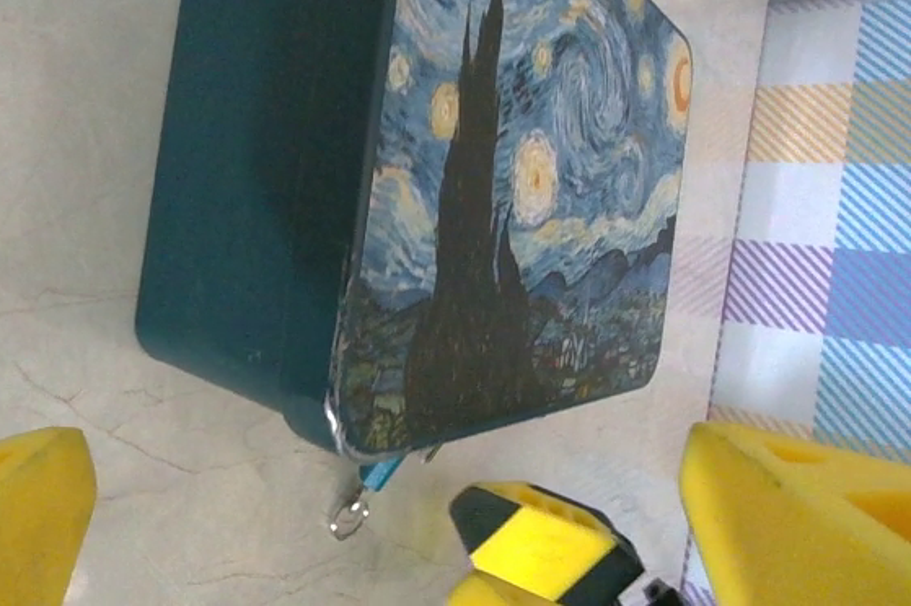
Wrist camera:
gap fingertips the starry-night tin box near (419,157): 55 mm
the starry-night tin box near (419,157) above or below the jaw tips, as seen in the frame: above
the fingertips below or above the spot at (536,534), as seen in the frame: above
